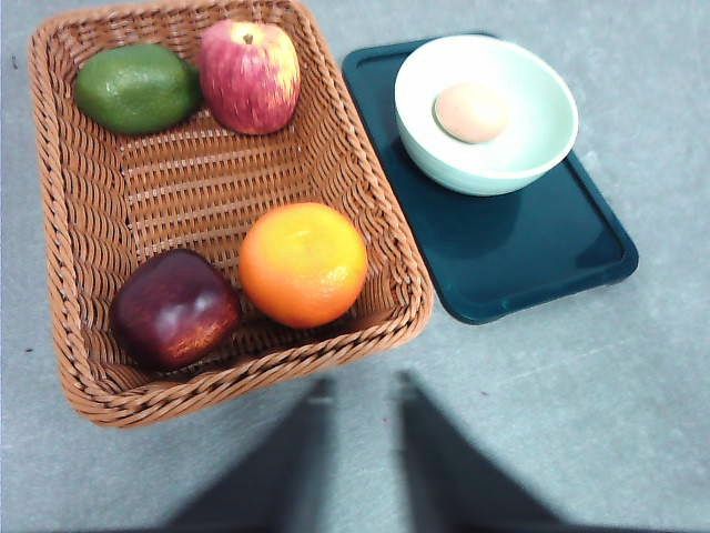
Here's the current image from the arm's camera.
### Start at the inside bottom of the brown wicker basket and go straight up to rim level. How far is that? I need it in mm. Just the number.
55

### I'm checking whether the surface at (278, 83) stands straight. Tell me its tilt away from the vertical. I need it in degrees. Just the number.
27

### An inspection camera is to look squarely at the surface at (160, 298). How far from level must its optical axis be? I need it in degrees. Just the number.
82

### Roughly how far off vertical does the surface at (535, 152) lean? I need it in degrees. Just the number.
31

